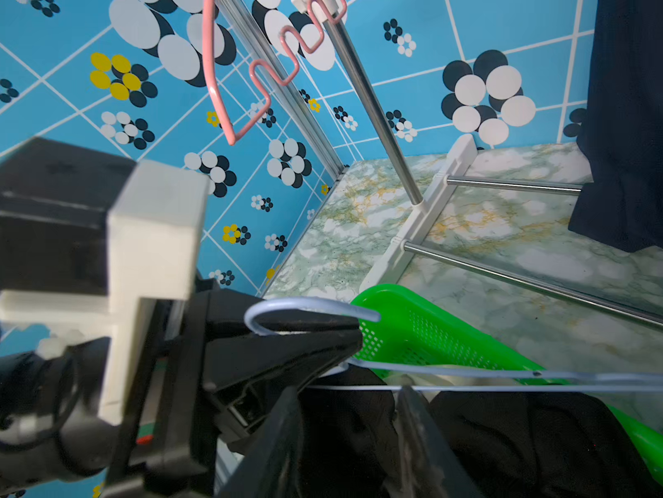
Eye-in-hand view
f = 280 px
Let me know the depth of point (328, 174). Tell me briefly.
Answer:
Roughly 90.9 cm from the viewpoint.
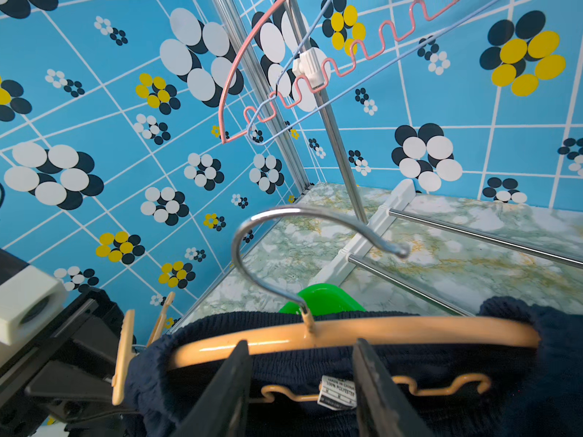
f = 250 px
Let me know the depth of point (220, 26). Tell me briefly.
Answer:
Roughly 69.6 cm from the viewpoint.
